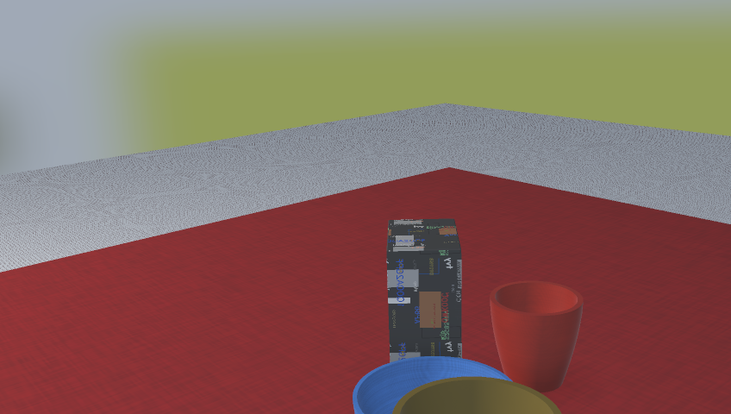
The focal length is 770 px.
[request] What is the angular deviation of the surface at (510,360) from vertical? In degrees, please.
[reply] 13
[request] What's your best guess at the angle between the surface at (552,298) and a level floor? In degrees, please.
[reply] 84
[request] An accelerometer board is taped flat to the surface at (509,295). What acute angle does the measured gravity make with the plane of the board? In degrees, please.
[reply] 4
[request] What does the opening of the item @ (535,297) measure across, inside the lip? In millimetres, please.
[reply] 70
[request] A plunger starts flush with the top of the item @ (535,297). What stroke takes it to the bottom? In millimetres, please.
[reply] 74
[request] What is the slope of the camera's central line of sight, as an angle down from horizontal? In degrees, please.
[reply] 15
